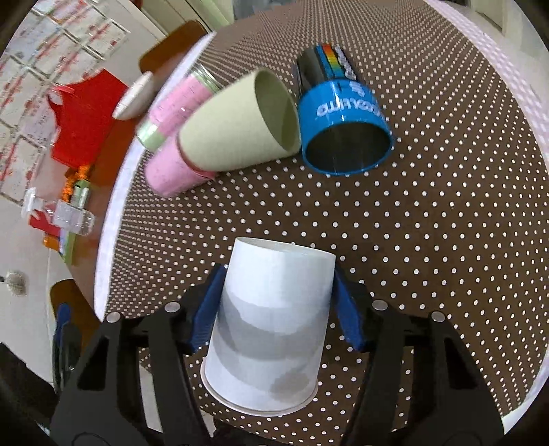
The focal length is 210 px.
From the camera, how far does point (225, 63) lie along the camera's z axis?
31.7 cm

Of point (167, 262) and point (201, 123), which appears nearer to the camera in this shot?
point (201, 123)

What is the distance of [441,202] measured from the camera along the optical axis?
4.86 inches

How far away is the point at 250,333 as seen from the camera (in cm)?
8.2

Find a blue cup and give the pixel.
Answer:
(343, 130)

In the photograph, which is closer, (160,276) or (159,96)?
(160,276)

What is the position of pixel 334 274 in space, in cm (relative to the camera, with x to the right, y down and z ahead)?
(3.0, 3.3, 10.4)

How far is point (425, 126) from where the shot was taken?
14.4 cm

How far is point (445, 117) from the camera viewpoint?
0.446ft

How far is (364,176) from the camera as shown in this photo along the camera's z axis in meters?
0.155

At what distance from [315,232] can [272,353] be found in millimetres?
97

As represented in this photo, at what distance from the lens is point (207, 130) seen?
146mm

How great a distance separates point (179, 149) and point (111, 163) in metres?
0.421

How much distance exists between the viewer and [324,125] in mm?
117

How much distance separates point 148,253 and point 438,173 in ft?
1.048

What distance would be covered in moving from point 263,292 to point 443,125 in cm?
20.1

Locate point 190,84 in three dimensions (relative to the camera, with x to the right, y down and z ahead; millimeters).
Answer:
(-104, -155, 210)

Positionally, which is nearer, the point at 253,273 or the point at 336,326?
the point at 253,273

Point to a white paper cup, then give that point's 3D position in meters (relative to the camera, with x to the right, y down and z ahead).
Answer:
(271, 323), at (-0.002, 0.047, 0.081)
